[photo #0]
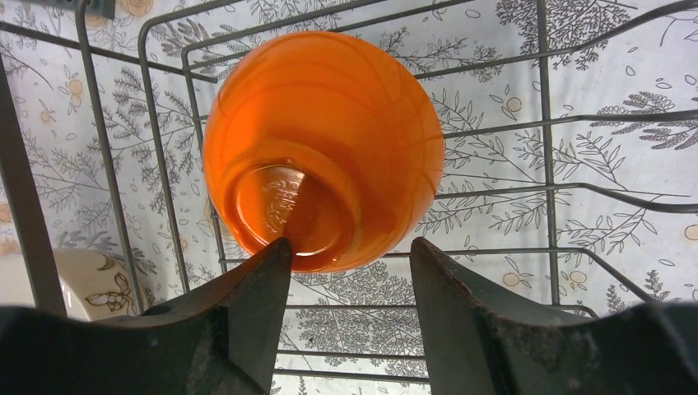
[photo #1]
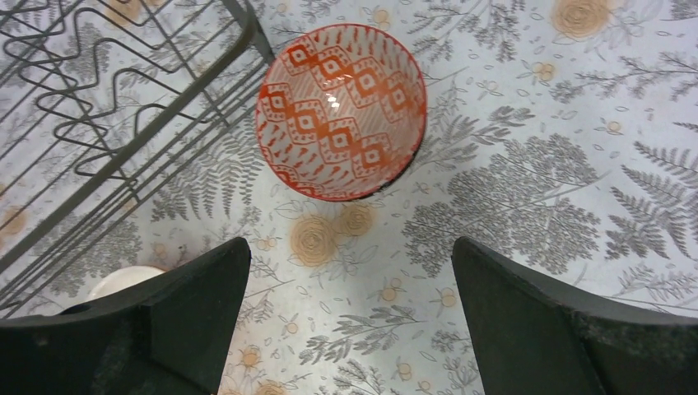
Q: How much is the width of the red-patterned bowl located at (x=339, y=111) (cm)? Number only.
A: 11.8
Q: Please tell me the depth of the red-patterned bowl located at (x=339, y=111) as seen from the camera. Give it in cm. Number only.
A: 28.2
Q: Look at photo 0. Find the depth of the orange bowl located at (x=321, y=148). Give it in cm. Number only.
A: 12.7
